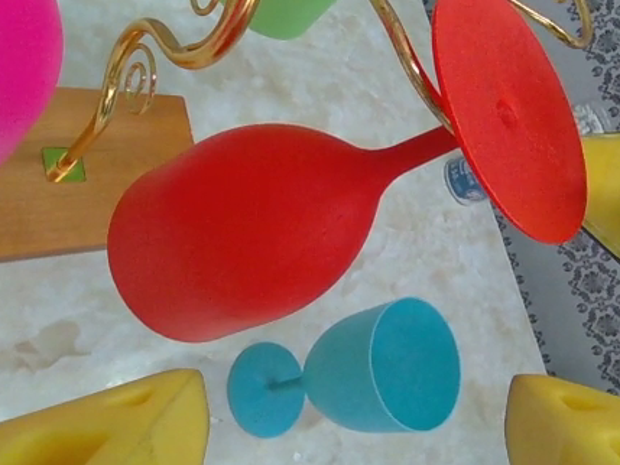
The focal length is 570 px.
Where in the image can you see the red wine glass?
(247,231)

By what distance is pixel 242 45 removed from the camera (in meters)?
0.568

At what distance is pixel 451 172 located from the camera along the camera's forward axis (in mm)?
725

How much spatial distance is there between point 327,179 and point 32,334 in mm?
278

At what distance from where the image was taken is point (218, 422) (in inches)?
17.49

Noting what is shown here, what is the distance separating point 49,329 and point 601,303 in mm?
674

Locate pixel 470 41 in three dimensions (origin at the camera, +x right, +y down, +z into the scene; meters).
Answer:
(0.040, -0.048, 0.138)

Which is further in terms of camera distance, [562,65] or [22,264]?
[562,65]

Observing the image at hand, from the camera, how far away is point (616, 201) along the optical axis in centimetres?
18.9

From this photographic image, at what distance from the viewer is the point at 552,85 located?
0.164 m

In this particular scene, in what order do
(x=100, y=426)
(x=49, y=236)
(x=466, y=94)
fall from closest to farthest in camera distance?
(x=100, y=426)
(x=466, y=94)
(x=49, y=236)

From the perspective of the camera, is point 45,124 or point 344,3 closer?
point 45,124

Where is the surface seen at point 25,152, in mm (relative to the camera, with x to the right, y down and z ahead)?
(-189, -54, 389)

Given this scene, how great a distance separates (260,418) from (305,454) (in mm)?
54

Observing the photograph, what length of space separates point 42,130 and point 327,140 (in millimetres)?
278

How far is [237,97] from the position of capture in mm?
546

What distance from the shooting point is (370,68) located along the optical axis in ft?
2.284

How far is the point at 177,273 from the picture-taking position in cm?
21.6
